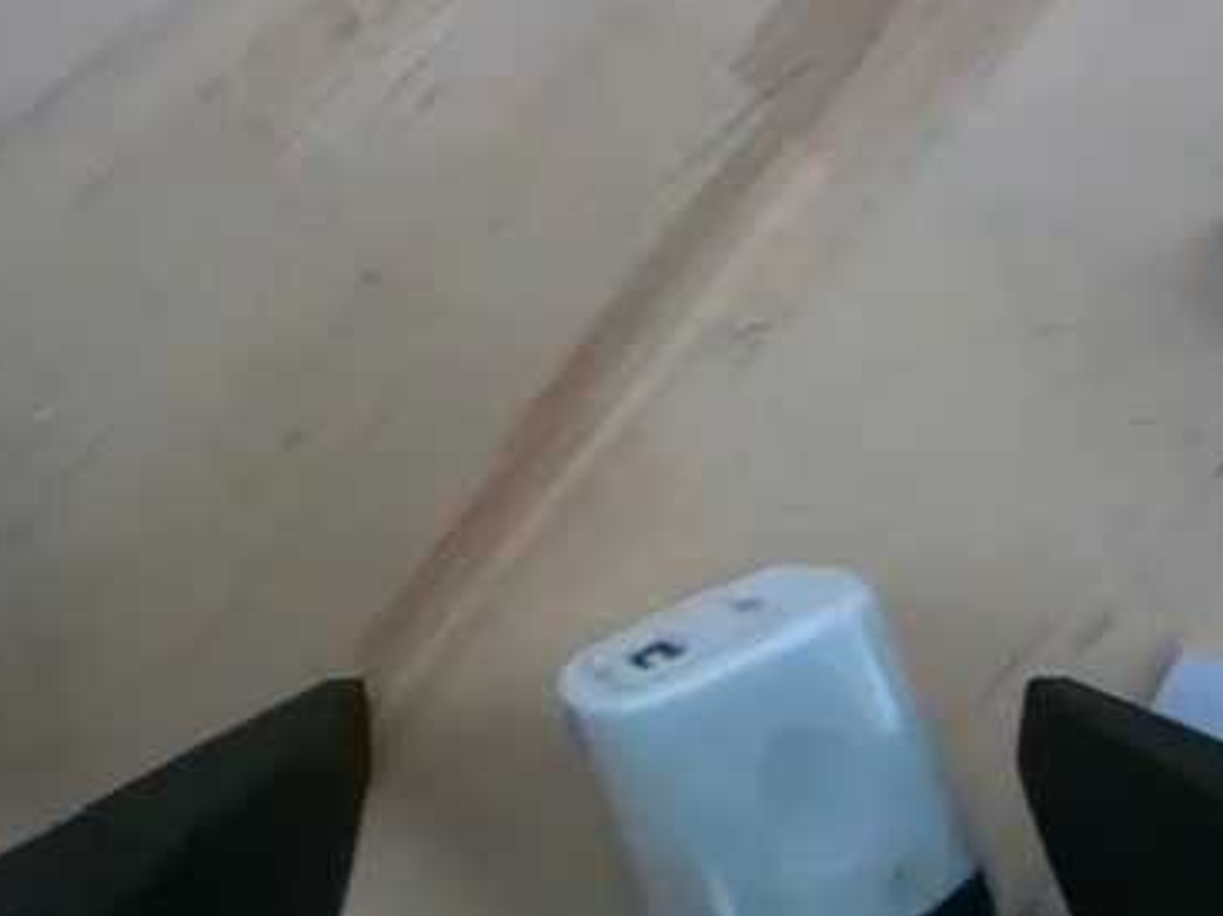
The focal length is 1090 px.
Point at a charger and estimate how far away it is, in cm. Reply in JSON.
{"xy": [746, 713], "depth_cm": 8.9}
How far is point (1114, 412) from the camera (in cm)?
12.6
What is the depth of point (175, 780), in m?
0.080
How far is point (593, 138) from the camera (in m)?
0.112
